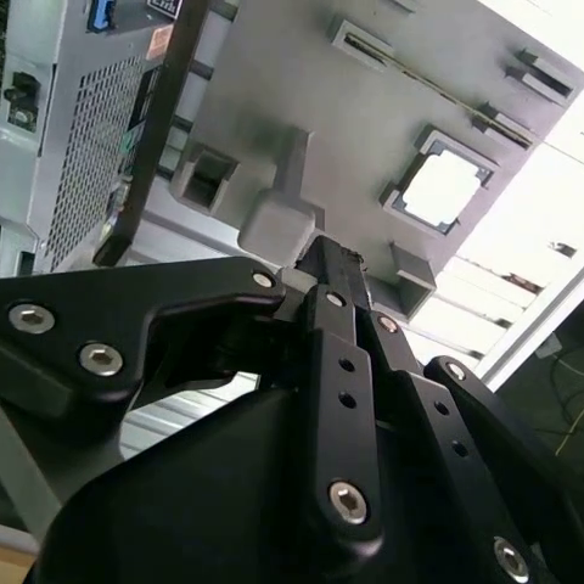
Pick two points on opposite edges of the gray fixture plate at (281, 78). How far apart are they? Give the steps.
True size ≈ 21.9 cm
Edge pixels: (216, 63), (516, 171)
Size in the image = sqrt((516 - 216)^2 + (171 - 63)^2) = 319 px
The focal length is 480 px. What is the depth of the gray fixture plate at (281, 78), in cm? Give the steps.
Depth = focal length * true size / size in the image = 480 * 21.9 / 319 = 33.0 cm
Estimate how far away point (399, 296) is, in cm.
38.4
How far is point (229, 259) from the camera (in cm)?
11.4
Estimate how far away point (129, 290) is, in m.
0.088
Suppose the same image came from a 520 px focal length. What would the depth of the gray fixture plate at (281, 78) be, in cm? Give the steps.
Depth = focal length * true size / size in the image = 520 * 21.9 / 319 = 35.7 cm
